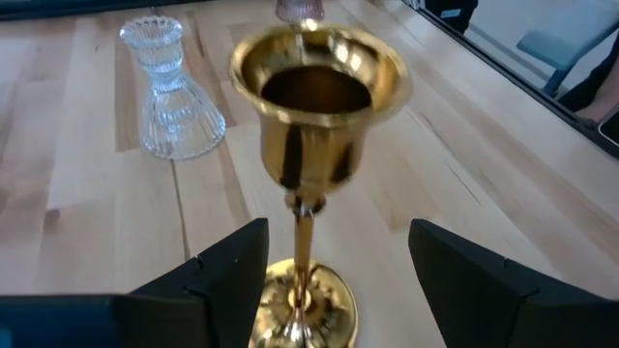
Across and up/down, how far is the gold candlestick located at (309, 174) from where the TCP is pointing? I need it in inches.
I'd say 0.4 in to the left and 1.0 in up.

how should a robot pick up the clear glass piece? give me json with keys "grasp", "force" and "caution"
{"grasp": "close the fingers around the narrow waist", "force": "gentle", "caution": "it looks like glass, so avoid knocking it over or squeezing hard, and go around the gold piece in front"}

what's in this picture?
a shiny gold goblet-shaped object stands on a light wooden table between two dark gripper fingers, with a clear ribbed glass piece behind it.

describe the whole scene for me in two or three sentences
the view looks down on a pale wooden tabletop, with a gripper's two black fingers reaching in from the bottom. a polished gold piece with a cup-shaped top, thin stem and round base stands in front of them, and a clear ribbed glass piece with a narrow waist is further back on the left. part of another glassy, pinkish object shows at the top edge, and something blue-grey is visible beyond the table at the top right.

